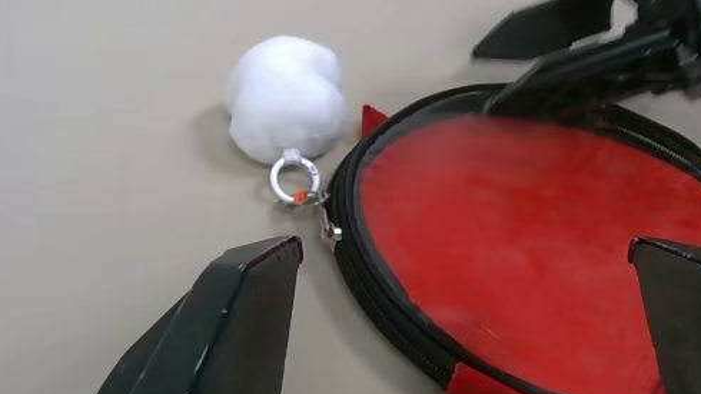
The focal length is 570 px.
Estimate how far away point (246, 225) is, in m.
0.246
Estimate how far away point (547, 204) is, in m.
0.245
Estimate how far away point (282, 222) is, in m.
0.249
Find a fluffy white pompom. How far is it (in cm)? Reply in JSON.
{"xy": [283, 98], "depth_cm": 24.5}
